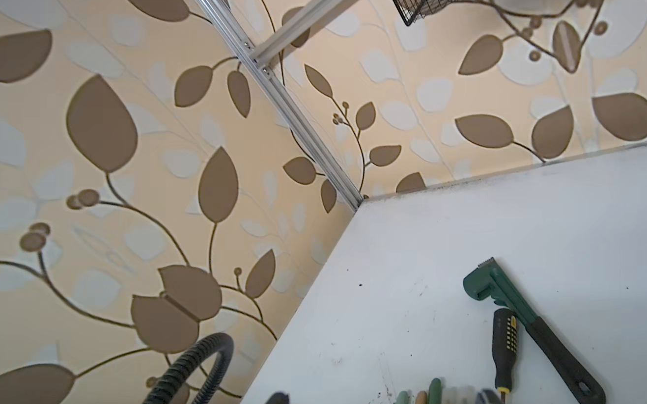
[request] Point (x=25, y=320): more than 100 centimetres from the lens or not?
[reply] no
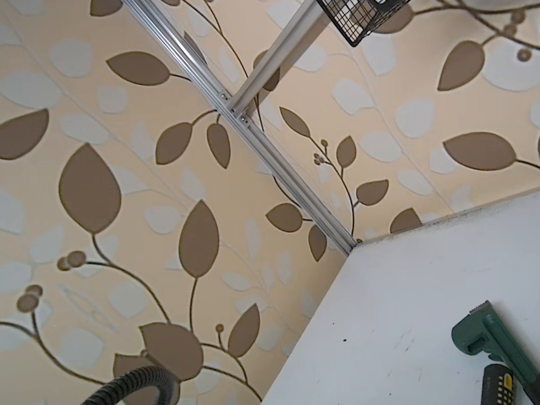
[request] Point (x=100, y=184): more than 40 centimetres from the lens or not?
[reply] yes
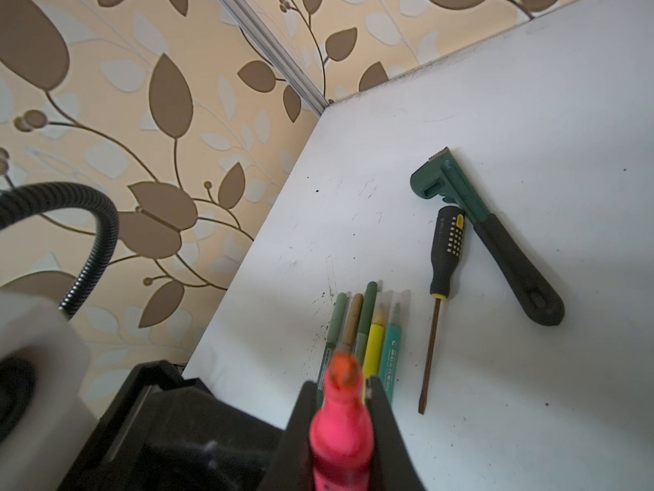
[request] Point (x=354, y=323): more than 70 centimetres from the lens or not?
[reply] no
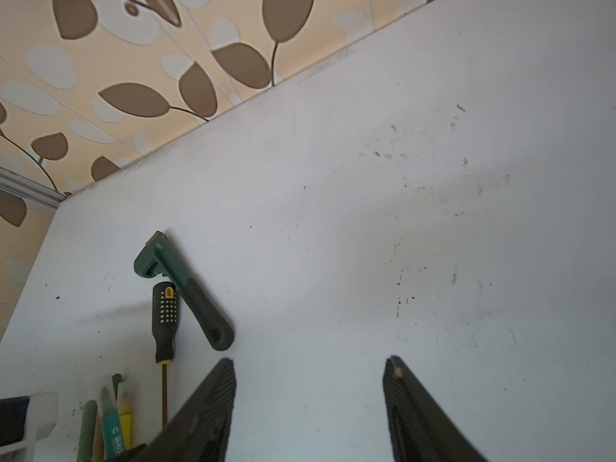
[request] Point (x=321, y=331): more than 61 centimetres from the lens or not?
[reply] no
